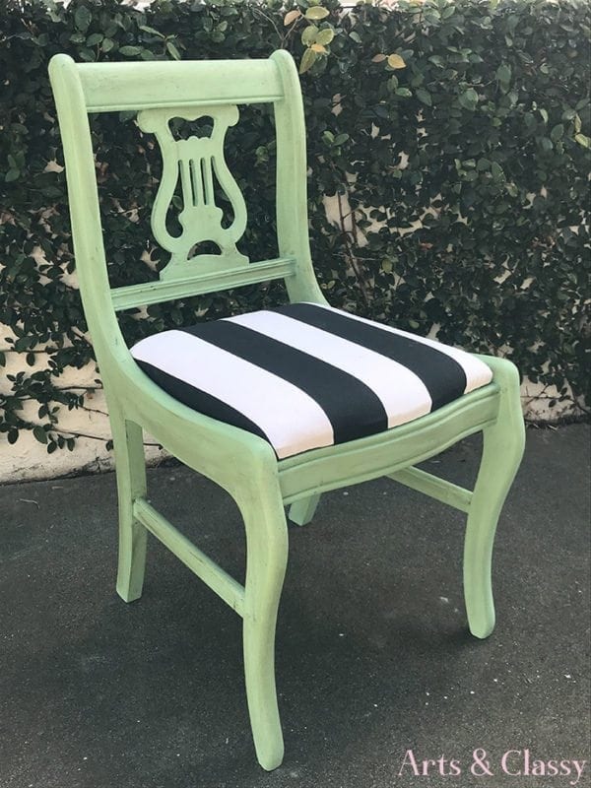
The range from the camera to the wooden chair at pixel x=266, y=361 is 1.49 m.
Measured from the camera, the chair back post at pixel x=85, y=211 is 1.51 m away.
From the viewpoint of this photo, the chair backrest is 1.64 m away.
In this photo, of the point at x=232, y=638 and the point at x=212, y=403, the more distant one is the point at x=232, y=638.
